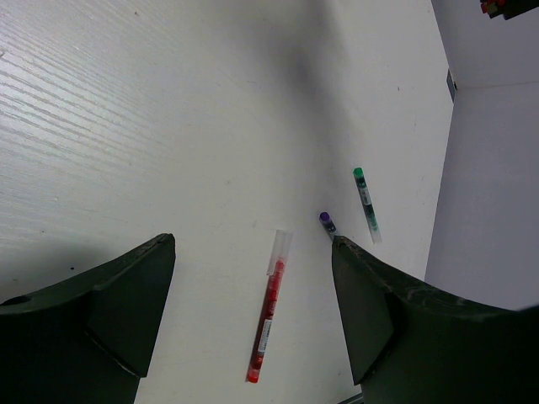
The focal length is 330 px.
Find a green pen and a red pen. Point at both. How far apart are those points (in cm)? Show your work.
Green pen: at (358, 172), depth ≈ 42.4 cm
Red pen: at (283, 237), depth ≈ 32.0 cm
Difference in the image plane ≈ 12.6 cm
Depth difference = 42.4 - 32.0 = 10.4 cm
Straight-line distance = sqrt(difference in the image plane^2 + depth difference^2) = sqrt(12.6^2 + 10.4^2) = 16.3 cm
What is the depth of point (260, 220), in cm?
29.2
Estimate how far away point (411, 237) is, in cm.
65.2
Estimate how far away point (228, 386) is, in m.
0.282
